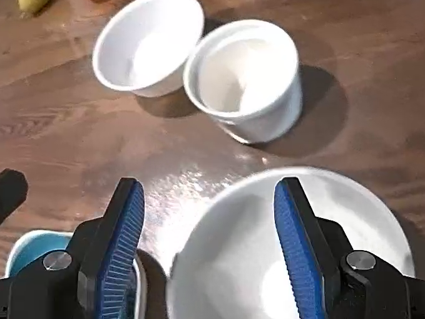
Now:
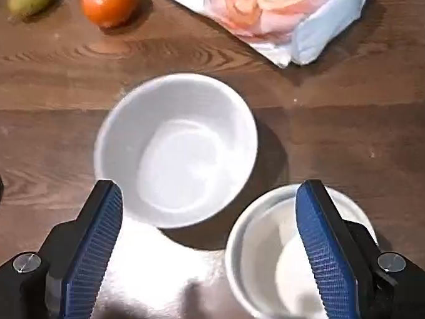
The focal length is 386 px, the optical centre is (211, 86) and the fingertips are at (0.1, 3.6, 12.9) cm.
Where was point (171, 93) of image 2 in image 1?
[143, 12]
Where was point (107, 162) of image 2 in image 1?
[103, 68]
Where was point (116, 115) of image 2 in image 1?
[104, 36]
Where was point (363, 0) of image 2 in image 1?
out of view
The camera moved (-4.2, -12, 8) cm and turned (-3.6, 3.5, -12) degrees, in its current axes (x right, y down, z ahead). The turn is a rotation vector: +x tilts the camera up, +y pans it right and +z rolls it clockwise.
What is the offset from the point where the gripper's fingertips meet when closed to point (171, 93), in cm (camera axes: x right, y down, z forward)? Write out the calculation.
Match in image 1: (143, 12)
Lens distortion: small
Without the rotation = (143, 12) rotated by (3.6, -3.5, 12) degrees = (137, -30)
Parallax in y = -30 − 93 = -123 px
Pixels from centre = -30 − 86 = -116 px
Depth = (focal length × move down − pixels from centre × move ahead) ÷ parallax = (386 × (-12) − (-116) × 8) ÷ (-123) = (-4632 − (-928)) ÷ (-123) = -3704 ÷ (-123) = 30.1 cm
Right of the camera = (x − centre x) × depth ÷ focal length = (171 − 211) × 30.1 ÷ 386 = -3.1 cm
Down from the camera = (y − centre y) × depth ÷ focal length = (93 − 86) × 30.1 ÷ 386 = 0.5 cm
From the fingertips = (right, down, depth) − fingertips = (-3.1, 0.5, 30.1) − (0.1, 3.6, 12.9) = (-3.2, -3.1, 17.2) cm
Between the fingers? no
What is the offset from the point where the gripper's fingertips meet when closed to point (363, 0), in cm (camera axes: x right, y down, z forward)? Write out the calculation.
Match in image 1: out of view, so can't triangulate
Depth by eye ≈ 32.4 cm
Right of the camera ≈ 13.8 cm
Down from the camera ≈ -7.8 cm
From the fingertips = (right, down, depth) − fingertips = (13.8, -7.8, 32.4) − (0.1, 3.6, 12.9) = (13.7, -11.4, 19.5) cm
Between the fingers? no
